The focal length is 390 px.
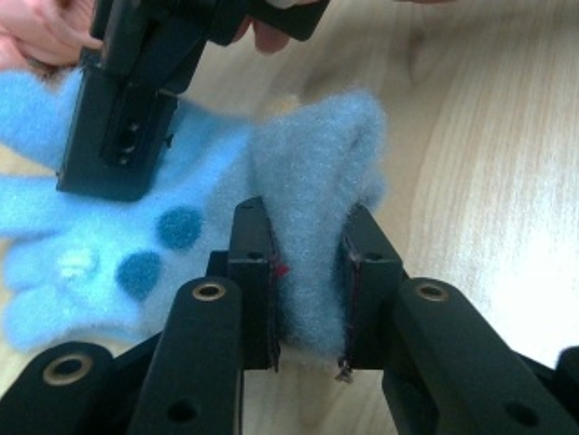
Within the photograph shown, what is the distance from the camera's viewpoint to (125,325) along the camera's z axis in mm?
102

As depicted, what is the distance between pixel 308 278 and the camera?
8.1cm

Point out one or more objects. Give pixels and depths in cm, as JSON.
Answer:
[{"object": "glove", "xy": [102, 254], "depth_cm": 11.8}]

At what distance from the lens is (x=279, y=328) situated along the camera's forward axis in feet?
0.27

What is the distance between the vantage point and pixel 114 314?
10.1cm

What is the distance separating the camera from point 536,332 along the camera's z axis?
0.359 ft

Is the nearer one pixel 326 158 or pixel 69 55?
pixel 326 158

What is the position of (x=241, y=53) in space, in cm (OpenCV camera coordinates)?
(-2.3, -7.6, 18.1)

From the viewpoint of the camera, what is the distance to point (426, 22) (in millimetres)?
172

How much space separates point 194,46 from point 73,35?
117 mm

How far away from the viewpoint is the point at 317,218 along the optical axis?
3.33 inches

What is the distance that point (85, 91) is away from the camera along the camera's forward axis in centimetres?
9.2

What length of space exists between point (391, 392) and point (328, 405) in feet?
0.12

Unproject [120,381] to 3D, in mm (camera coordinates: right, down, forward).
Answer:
(-26, 25, 58)

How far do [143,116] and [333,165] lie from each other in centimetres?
5.1

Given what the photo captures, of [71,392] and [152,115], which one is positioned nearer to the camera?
[71,392]

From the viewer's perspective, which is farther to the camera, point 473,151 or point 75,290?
point 473,151

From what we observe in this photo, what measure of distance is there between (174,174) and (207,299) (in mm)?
55
